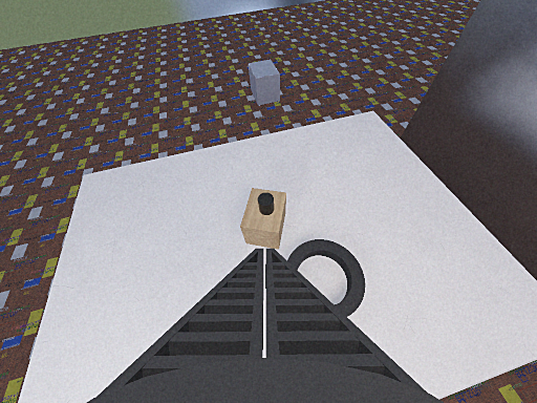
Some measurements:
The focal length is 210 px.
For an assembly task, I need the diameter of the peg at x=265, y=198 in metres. 0.023 metres
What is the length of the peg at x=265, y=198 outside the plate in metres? 0.027 metres
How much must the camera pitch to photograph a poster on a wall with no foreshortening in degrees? 56°
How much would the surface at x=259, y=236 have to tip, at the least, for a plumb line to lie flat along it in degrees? 0°
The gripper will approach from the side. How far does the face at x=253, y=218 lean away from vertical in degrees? 90°
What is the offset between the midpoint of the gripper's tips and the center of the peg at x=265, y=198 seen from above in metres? 0.128 metres
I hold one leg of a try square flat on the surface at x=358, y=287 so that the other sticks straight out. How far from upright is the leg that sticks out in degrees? 0°
